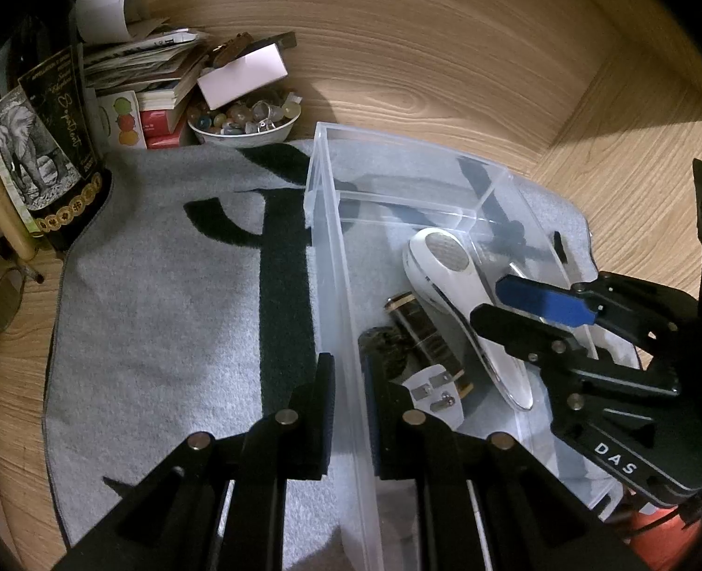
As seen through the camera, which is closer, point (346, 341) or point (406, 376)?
point (346, 341)

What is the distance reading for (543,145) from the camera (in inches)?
14.25

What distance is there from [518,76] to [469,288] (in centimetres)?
32.8

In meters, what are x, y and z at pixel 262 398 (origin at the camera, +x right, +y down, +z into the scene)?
(-0.048, 0.061, 0.144)

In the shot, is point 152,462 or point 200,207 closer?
point 152,462

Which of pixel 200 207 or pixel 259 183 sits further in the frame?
pixel 259 183

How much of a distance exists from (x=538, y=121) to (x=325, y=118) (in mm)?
326

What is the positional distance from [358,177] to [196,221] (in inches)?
4.93

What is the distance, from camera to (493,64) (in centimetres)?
24.7

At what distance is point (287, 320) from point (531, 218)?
0.189 meters

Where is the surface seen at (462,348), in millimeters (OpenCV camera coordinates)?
(78, 43, 186)

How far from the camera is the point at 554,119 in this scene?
1.031 feet

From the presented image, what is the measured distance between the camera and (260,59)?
0.557 ft

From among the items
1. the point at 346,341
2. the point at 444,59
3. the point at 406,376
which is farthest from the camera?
the point at 444,59

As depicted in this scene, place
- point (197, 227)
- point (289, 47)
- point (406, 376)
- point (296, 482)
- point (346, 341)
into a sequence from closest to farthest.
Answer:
point (346, 341) → point (296, 482) → point (406, 376) → point (197, 227) → point (289, 47)

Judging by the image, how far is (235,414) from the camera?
13.5 centimetres

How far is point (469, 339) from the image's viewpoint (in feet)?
0.572

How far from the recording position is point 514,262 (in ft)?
0.660

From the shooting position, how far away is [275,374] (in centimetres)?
15.3

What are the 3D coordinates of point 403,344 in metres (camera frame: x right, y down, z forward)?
(0.031, 0.035, 0.167)

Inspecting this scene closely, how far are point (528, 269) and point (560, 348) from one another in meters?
0.111

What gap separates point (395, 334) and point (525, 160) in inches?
16.80

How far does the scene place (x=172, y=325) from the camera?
5.87 inches
